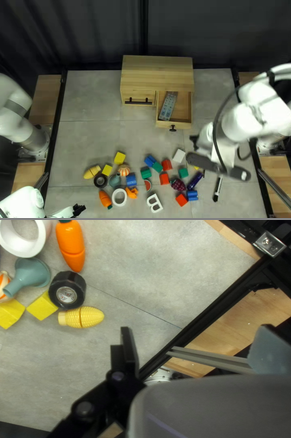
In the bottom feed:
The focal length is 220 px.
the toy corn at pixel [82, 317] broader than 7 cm Nope
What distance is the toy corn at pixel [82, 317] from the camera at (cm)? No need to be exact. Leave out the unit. 37
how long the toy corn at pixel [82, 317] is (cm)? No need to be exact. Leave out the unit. 8
